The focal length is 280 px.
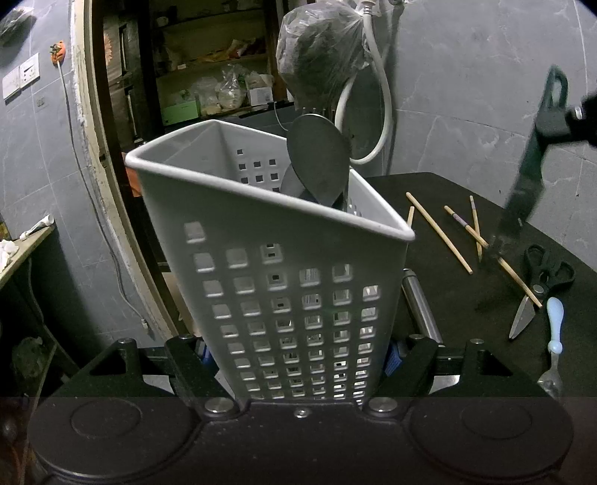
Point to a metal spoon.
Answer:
(317, 160)

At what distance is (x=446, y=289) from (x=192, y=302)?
250mm

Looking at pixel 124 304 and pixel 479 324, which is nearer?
pixel 479 324

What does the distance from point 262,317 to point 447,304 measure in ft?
0.701

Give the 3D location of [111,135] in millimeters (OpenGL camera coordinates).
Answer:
(-581, 375, -643)

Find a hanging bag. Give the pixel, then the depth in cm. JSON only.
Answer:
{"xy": [320, 52], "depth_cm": 47.3}

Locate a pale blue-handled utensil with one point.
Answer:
[553,328]

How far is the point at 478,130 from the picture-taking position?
0.410m

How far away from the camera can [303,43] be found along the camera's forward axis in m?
0.454

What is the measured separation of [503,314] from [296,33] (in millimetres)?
602

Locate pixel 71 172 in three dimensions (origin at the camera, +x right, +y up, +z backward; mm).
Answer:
(-662, 246, -571)

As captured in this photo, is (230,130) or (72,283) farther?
(72,283)

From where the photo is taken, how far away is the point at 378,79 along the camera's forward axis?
585 mm

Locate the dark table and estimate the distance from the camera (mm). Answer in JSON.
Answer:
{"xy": [428, 186], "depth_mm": 508}

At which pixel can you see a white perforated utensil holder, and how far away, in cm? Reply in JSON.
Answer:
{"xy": [283, 269], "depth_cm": 7.8}

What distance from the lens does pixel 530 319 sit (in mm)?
191

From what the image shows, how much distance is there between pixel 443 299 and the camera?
24.3cm

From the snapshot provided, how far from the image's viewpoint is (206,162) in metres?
0.130

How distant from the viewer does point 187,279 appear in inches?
3.13

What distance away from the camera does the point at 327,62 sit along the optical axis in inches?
19.71

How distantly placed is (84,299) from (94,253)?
0.205 m

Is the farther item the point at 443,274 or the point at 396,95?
the point at 396,95

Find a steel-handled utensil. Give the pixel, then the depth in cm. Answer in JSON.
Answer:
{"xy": [417, 302], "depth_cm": 22.6}
